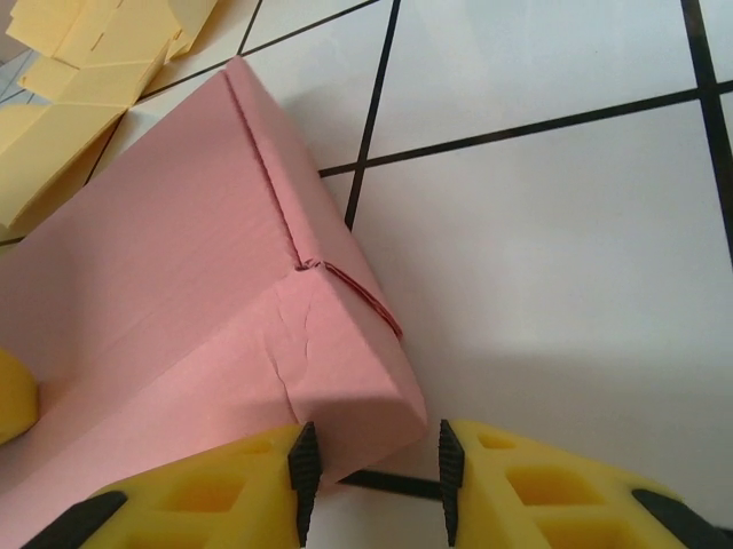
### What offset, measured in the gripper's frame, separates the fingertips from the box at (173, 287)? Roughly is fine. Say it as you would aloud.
Left forty-nine millimetres / up twenty-one millimetres / forward thirty millimetres.

